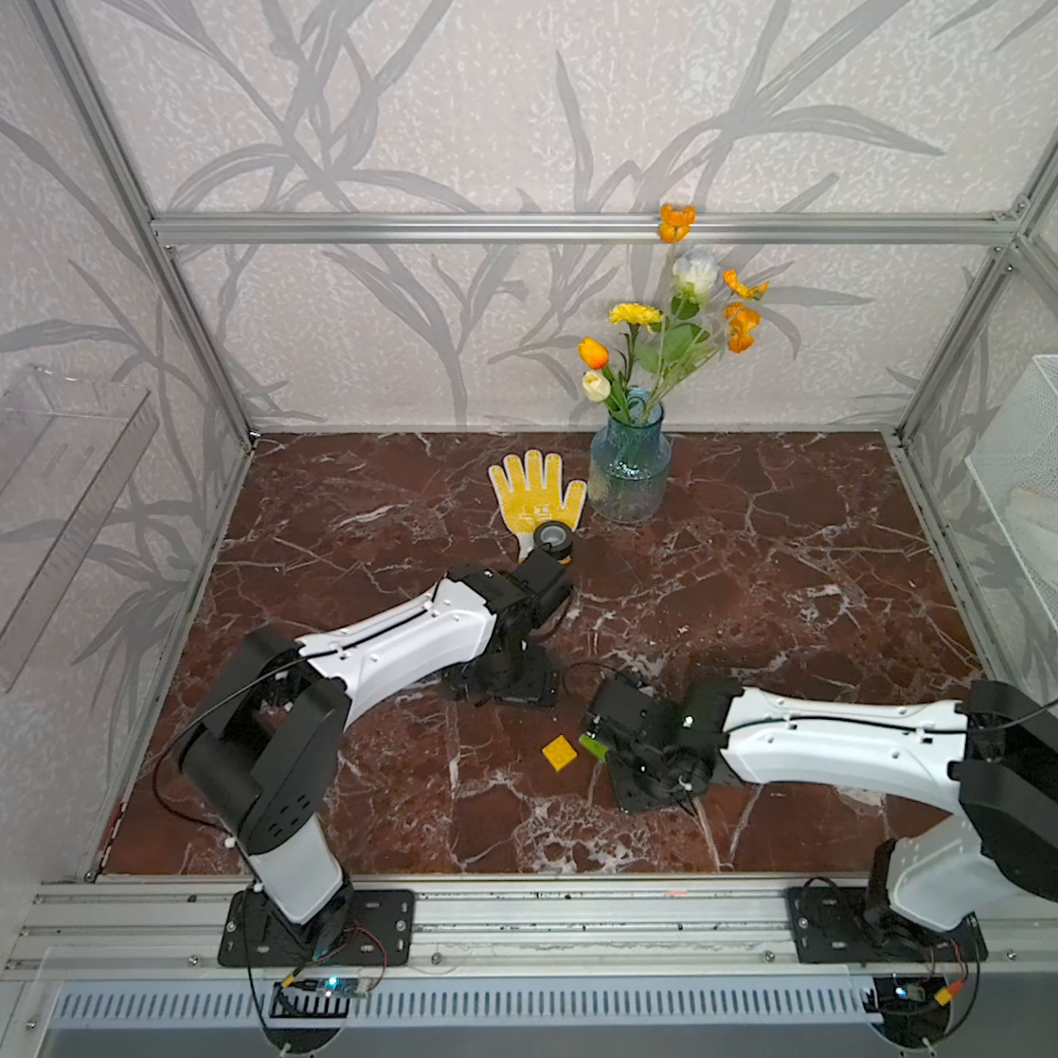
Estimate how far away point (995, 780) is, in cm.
43.0
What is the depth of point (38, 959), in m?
0.74
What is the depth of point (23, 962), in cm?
74.4
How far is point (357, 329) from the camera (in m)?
1.11
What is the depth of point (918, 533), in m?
1.10
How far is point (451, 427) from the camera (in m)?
1.27
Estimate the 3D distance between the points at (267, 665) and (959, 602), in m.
0.98
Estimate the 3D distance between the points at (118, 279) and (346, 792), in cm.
73.0
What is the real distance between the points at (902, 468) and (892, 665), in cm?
40.4
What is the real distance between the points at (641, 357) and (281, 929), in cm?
79.4
